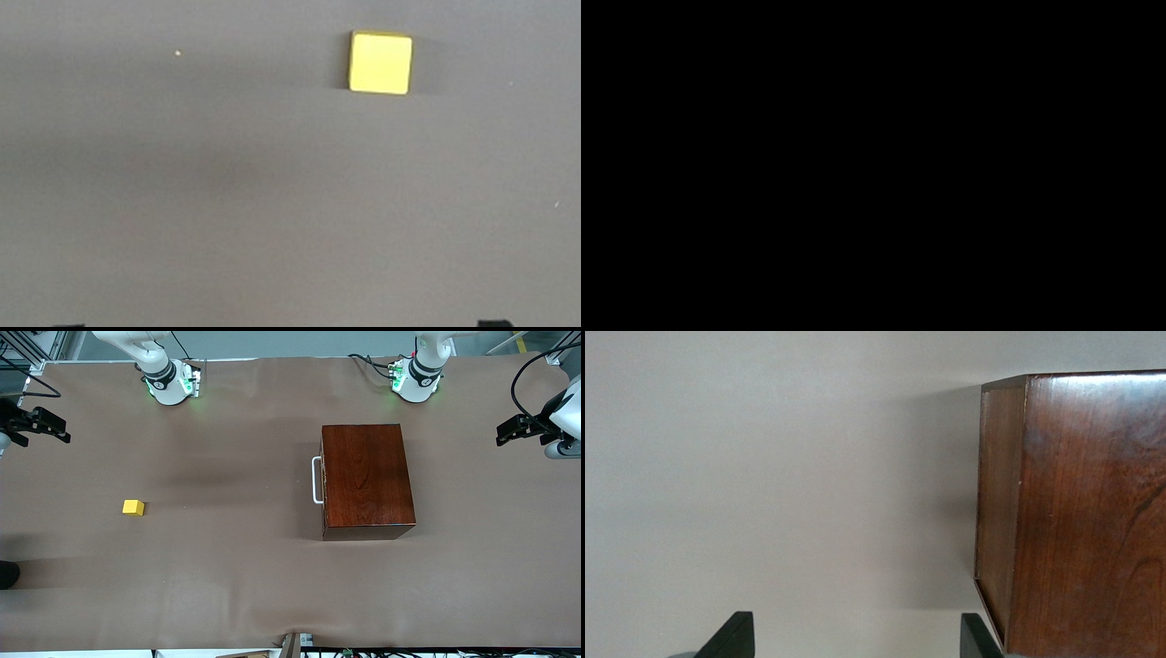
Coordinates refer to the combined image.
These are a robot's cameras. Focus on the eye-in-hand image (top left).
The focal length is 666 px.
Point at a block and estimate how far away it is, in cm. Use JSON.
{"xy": [378, 61], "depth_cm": 57.0}
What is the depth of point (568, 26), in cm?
60.4
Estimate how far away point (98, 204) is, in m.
0.645
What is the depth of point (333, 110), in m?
0.623
